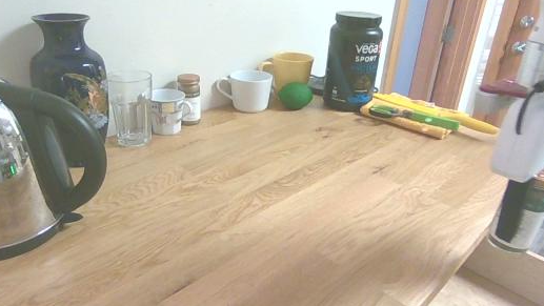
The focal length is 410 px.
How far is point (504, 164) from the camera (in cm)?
40.2
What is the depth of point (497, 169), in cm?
41.0
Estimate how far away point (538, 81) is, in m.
0.416
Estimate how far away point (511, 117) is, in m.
0.394
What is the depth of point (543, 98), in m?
0.395
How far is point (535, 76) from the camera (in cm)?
41.9
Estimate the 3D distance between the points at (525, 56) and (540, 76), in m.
0.031
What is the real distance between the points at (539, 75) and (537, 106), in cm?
5.0
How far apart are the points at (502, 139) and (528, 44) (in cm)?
11.3
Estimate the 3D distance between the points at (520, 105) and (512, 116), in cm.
1.2
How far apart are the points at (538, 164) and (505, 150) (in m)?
0.039
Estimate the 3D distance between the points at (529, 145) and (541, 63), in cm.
9.2
